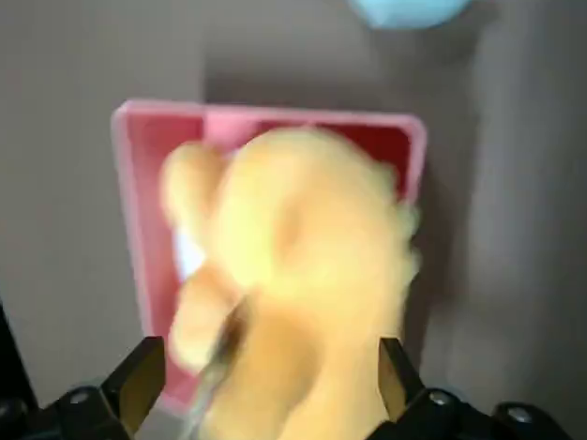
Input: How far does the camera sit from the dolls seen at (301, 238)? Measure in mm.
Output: About 210 millimetres
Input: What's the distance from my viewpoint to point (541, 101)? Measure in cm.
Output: About 28.5 centimetres
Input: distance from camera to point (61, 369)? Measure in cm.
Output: About 69.0 centimetres
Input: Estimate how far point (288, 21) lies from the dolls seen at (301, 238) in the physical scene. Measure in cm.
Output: About 23.4 centimetres
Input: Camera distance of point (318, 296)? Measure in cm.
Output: About 20.3 centimetres
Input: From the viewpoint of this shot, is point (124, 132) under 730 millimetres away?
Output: Yep
